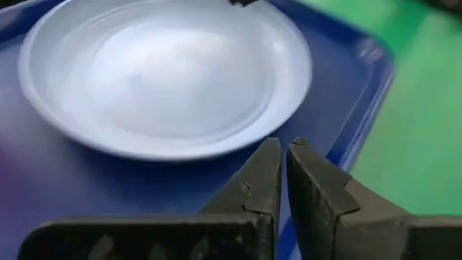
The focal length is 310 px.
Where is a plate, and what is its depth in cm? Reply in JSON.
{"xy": [166, 73], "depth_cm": 30.4}
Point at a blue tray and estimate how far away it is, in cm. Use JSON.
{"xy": [27, 179], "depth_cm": 21.7}
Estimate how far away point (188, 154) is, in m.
0.218
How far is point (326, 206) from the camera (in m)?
0.063
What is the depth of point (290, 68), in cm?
30.6
